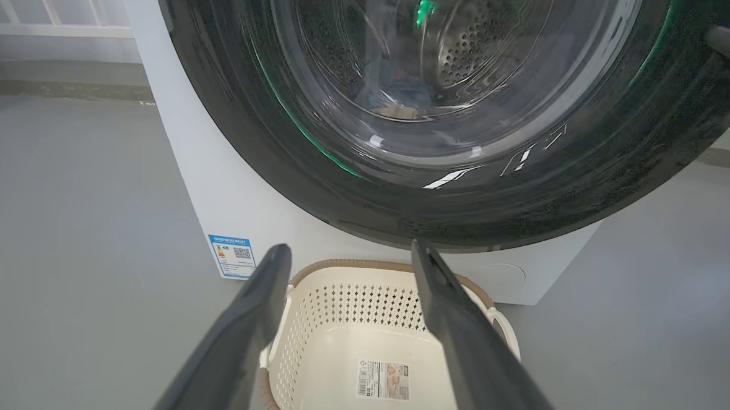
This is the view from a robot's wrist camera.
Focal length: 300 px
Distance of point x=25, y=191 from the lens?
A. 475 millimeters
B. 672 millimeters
B.
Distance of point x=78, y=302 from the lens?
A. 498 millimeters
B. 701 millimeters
A.
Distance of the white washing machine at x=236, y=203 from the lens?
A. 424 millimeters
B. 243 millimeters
A.
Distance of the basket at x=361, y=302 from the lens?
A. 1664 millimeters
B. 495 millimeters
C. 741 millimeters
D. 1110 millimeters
B.
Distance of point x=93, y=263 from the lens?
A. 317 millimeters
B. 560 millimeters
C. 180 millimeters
B.
